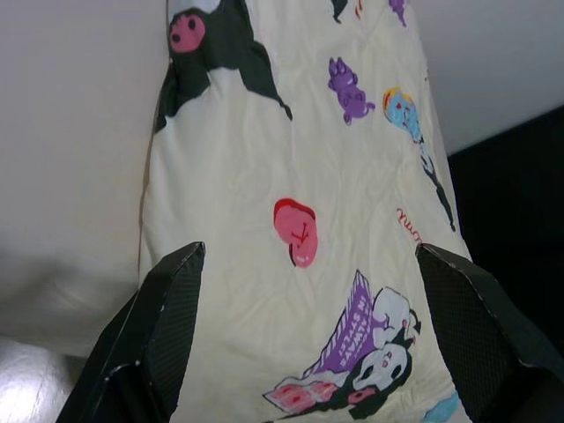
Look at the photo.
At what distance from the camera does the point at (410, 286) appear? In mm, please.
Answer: 512
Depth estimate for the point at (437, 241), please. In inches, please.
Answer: 24.5
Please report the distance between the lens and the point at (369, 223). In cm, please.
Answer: 48.4
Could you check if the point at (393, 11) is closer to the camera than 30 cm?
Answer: no
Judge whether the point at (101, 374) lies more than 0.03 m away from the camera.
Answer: yes
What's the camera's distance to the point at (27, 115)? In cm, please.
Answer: 25.4
